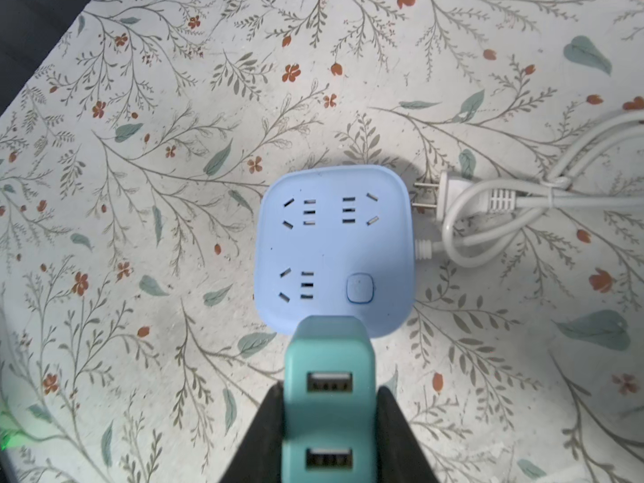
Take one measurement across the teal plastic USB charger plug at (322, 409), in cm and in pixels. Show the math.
Actual size ≈ 2.4 cm
Edges: (284, 409), (374, 409)
Apparent size = 374 - 284 = 90 px
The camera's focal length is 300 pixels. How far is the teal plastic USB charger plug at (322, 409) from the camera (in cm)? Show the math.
Distance from the camera = focal length × actual size / apparent size = 300 × 2.4 / 90 = 8.0 cm
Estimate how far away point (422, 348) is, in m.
0.18
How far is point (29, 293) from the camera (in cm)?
27.5
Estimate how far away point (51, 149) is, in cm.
30.9
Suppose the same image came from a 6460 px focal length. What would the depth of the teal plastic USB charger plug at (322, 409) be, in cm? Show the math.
Distance from the camera = focal length × actual size / apparent size = 6460 × 2.4 / 90 = 172.3 cm
